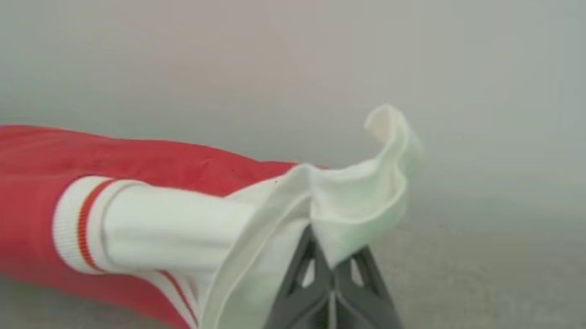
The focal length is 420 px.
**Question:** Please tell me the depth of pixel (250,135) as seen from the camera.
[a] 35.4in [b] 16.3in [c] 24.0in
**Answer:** b

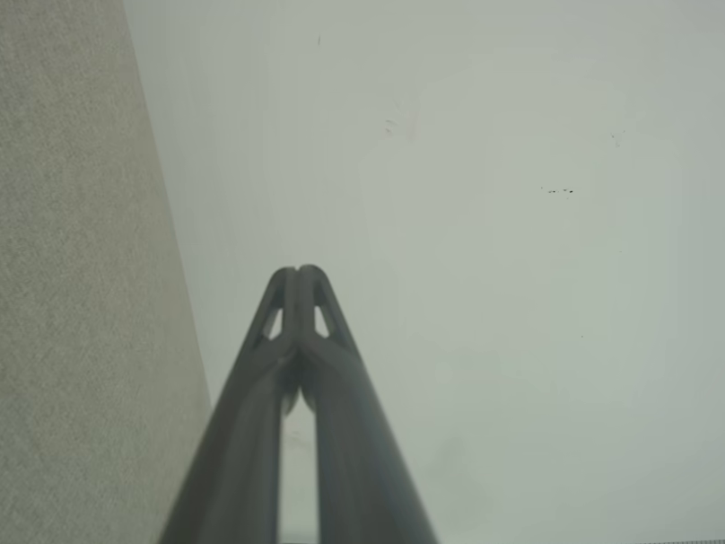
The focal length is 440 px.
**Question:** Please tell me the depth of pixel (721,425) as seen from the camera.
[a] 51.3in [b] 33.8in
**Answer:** b

